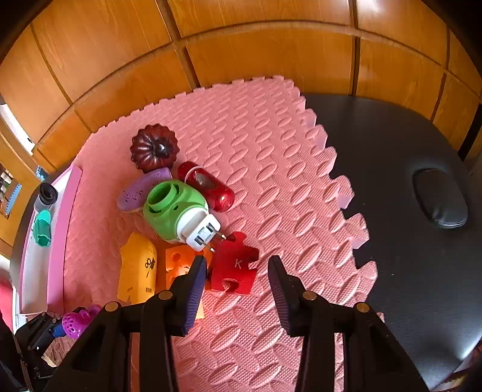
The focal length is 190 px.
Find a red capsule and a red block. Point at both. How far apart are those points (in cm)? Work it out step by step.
Red capsule: at (220, 196), depth ≈ 16.0 cm
Red block: at (231, 257), depth ≈ 12.7 cm
Difference across the image ≈ 4.6 cm
Depth difference = 16.0 - 12.7 = 3.3 cm
Straight-line distance = √(difference across the image² + depth difference²) = √(4.6² + 3.3²) = 5.7 cm
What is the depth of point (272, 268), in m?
0.106
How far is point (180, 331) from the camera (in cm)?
6.1
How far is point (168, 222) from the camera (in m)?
0.134
